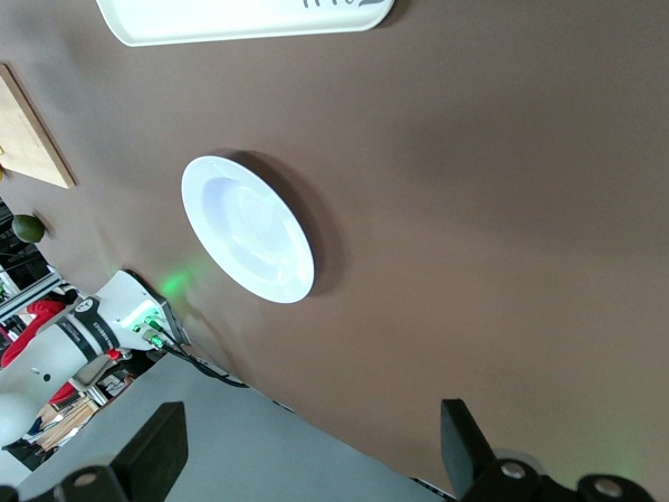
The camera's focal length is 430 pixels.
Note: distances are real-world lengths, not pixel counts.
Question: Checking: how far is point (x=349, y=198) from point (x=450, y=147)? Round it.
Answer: ~14 centimeters

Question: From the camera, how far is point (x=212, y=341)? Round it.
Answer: ~97 centimeters

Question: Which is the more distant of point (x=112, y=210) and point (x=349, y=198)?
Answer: point (x=112, y=210)

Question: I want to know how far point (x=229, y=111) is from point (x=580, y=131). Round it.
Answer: ~36 centimeters

